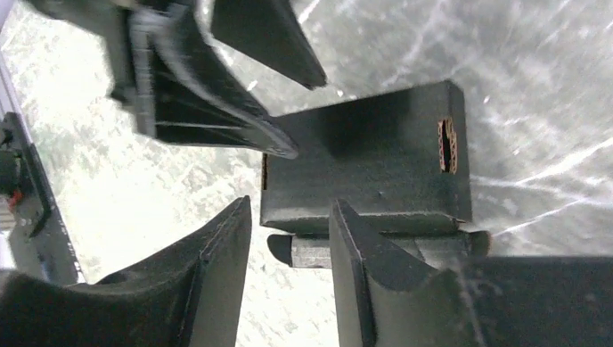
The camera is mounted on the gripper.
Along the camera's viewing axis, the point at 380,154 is 23 centimeters out.
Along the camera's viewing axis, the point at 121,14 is 14 centimeters out.
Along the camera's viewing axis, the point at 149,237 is 39 centimeters out.
